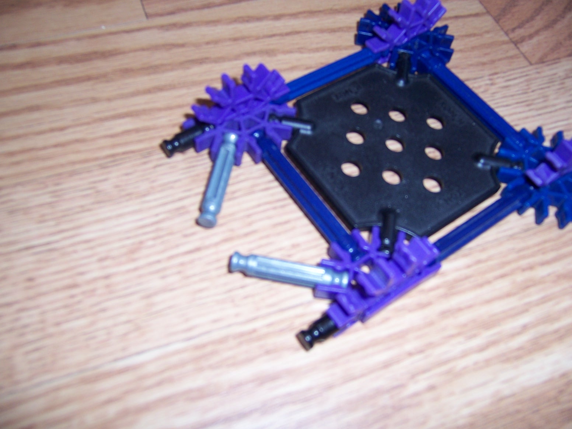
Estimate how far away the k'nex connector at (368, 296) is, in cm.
15.0
